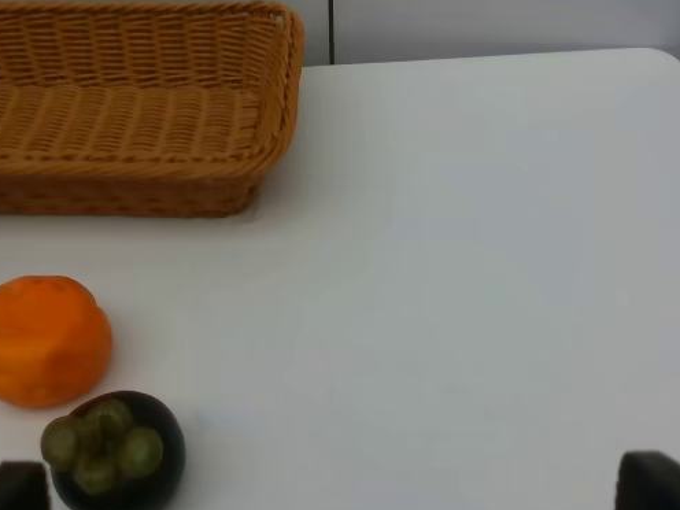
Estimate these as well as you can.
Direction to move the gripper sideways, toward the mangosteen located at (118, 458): left.
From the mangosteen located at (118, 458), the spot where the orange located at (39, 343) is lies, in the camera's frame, 5.1 cm left, 4.9 cm up and 4.8 cm forward.
